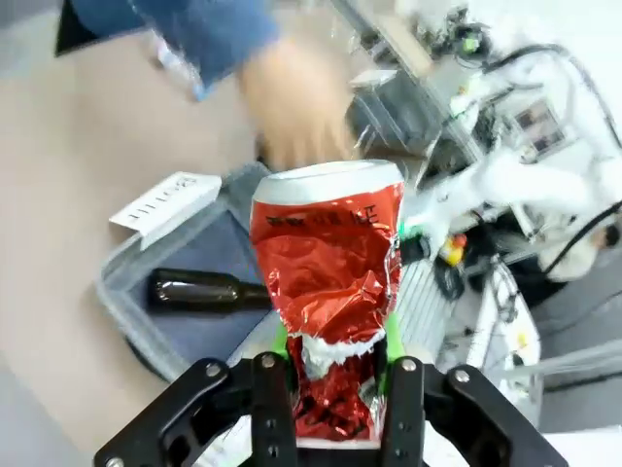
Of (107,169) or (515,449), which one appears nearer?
(515,449)

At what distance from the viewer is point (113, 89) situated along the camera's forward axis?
1.849 feet

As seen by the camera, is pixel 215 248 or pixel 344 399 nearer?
pixel 344 399

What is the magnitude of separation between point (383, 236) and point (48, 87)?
64.4 centimetres

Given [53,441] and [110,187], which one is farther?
[110,187]

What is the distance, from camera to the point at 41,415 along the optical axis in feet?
0.941

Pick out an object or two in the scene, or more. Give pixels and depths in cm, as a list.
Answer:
- red can [326, 253]: 11.0 cm

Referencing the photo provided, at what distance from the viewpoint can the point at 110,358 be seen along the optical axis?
15.11 inches

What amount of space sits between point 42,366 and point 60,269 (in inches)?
5.10

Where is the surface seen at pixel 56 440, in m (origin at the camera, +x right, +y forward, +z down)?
(-0.281, 0.286, 0.227)

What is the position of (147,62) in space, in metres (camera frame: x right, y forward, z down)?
(-0.343, 0.656, -0.392)

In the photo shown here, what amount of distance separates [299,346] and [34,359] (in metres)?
0.383

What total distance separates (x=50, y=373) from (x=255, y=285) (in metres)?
0.333

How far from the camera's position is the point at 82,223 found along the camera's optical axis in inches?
17.06

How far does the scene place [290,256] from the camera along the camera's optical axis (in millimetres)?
112

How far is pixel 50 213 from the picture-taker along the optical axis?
402 millimetres

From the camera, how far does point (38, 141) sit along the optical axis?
41.9cm

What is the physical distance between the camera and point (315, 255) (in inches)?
4.35
